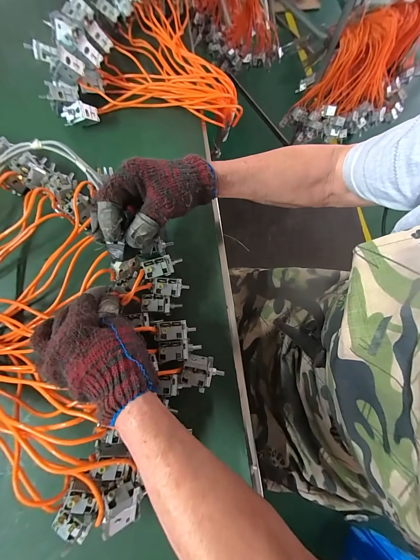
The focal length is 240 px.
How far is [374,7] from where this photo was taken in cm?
83.9

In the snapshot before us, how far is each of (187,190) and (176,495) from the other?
0.965 feet

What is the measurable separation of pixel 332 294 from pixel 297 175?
0.662ft

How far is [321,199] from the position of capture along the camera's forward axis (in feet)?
1.160

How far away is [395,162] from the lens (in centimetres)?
23.6

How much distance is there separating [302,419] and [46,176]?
0.542 meters

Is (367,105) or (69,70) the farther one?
(367,105)

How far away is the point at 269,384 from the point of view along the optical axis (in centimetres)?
39.3

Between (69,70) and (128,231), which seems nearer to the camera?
(128,231)

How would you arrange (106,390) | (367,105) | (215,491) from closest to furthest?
(215,491)
(106,390)
(367,105)

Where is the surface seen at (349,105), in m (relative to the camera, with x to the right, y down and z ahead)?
(0.543, -0.679, 0.931)

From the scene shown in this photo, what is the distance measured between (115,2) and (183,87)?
0.740 feet

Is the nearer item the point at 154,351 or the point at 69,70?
the point at 154,351

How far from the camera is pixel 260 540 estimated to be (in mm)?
180

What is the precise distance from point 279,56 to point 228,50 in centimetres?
23.2

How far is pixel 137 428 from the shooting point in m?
0.214

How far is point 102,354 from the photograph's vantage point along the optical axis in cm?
23.2

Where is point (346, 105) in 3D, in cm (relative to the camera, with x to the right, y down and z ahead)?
(53.0, -67.9, 92.9)

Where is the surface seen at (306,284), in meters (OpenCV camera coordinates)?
(0.163, 0.007, 0.405)

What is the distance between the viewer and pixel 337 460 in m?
0.320

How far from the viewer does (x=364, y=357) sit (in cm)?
20.2

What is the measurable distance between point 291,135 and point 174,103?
791 mm

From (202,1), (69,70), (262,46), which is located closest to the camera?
(69,70)
